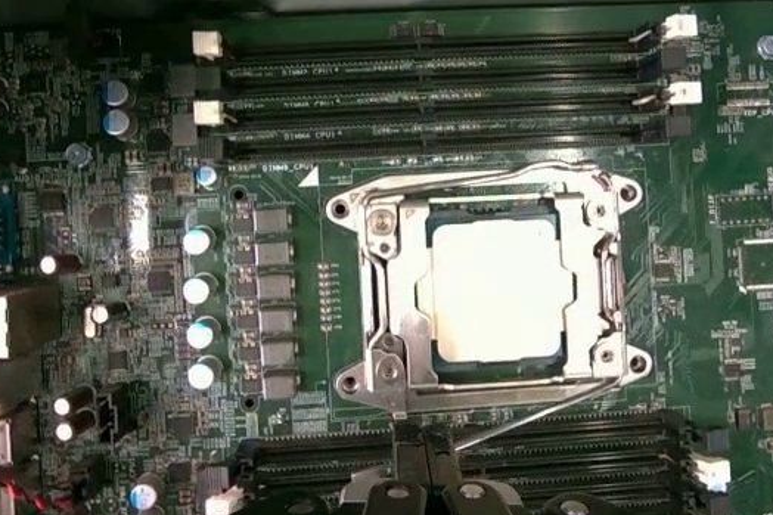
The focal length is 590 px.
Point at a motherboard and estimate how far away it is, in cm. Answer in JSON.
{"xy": [298, 233], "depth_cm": 18.6}
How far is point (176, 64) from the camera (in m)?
0.185
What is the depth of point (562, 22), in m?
0.190
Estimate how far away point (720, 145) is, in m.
0.193
